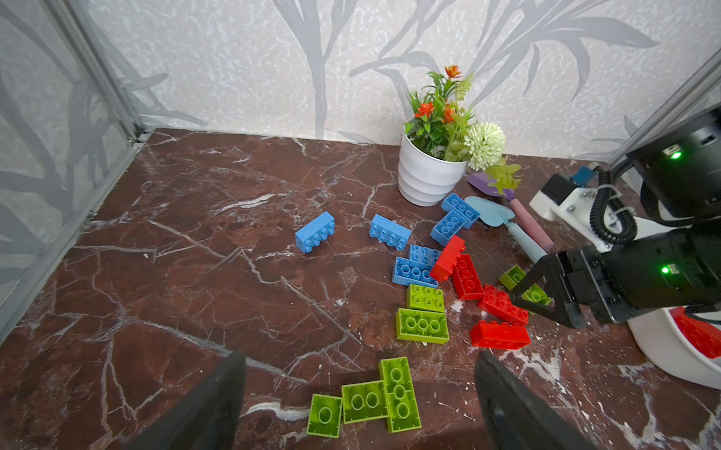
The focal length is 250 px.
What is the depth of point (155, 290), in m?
0.330
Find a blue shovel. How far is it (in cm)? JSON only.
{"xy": [497, 214], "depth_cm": 46.3}
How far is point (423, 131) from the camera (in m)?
0.406
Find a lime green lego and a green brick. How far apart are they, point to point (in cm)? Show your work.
Lime green lego: at (424, 297), depth ≈ 35.5 cm
Green brick: at (404, 419), depth ≈ 27.2 cm
Gap in the image plane ≈ 10.9 cm
Depth gap = 35.5 - 27.2 = 8.3 cm
Distance = √(gap in the image plane² + depth gap²) = √(10.9² + 8.3²) = 13.7 cm
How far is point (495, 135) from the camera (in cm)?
35.7
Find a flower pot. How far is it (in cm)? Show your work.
Pixel: (429, 177)
Edges: (398, 164), (453, 188)
Span in pixels = √((453 - 398)² + (188 - 164)²) = 60 px
True span ≈ 10.1 cm
Distance from the camera = focal length · true span / span in pixels = 250 · 10.1 / 60 = 42.1 cm
